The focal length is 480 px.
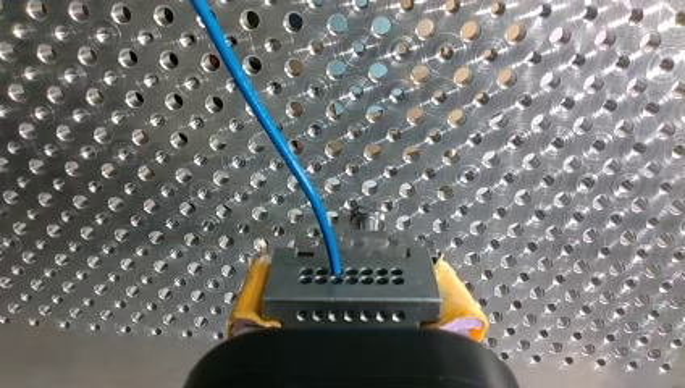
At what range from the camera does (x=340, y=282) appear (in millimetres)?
118

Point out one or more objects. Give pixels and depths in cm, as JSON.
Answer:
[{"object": "connector", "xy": [353, 285], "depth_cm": 11.4}]

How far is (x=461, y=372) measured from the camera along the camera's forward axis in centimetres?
7.7

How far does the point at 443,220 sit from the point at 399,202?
0.092ft

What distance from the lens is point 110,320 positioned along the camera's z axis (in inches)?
12.42

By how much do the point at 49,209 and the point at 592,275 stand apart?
0.312 m

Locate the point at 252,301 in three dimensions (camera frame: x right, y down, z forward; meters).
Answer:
(-0.022, 0.023, 0.117)

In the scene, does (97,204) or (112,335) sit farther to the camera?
(112,335)

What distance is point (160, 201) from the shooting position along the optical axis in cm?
27.3

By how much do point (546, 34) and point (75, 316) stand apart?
0.319 metres

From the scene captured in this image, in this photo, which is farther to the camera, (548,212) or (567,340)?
(567,340)

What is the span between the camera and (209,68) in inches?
9.37

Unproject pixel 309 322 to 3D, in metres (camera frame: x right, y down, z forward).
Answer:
(-0.008, 0.026, 0.112)

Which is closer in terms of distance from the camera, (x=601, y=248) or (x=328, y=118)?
(x=328, y=118)

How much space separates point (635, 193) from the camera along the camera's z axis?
10.00 inches

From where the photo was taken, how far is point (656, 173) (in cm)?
24.9

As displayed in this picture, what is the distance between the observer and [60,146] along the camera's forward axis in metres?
0.261

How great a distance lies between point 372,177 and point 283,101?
2.38 inches
